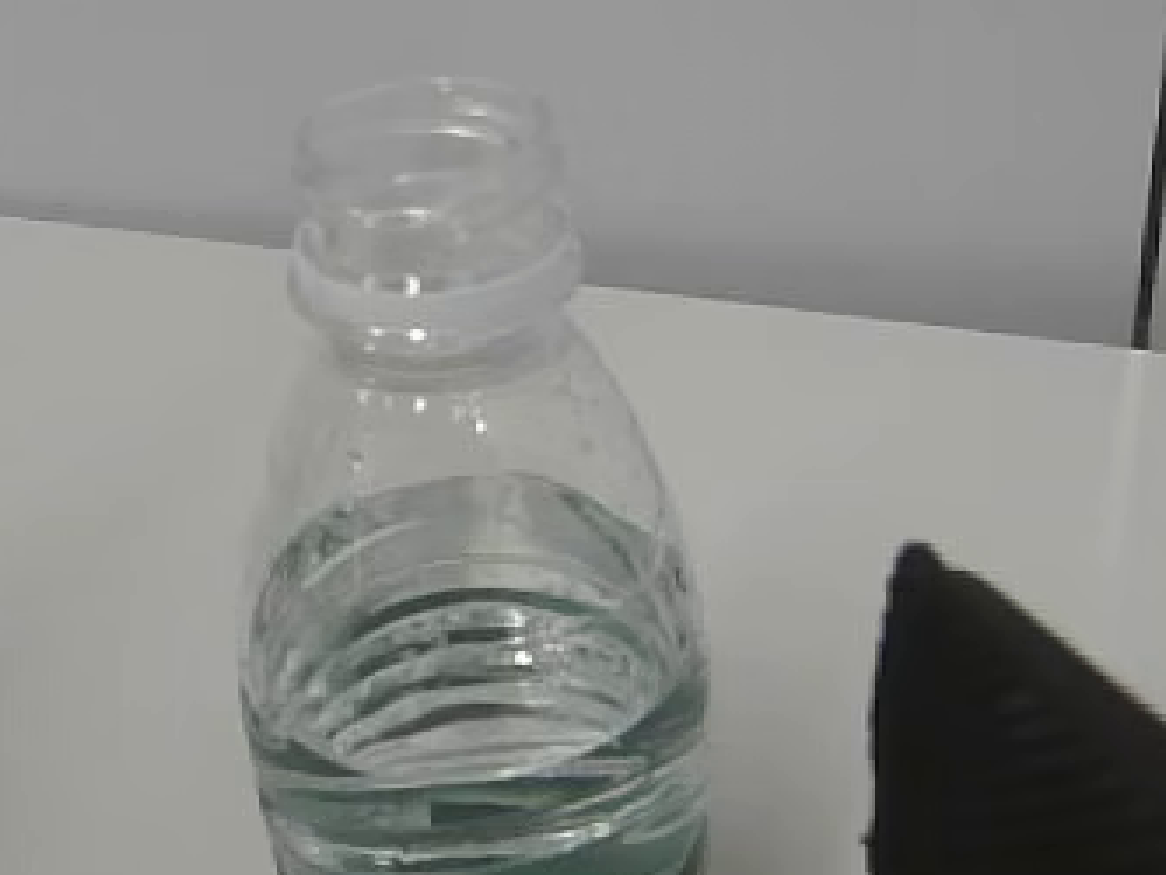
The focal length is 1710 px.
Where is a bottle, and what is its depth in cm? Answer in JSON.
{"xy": [474, 649], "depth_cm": 20.3}
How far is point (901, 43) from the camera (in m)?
0.455
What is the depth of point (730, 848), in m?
0.319
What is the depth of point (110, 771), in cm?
35.0
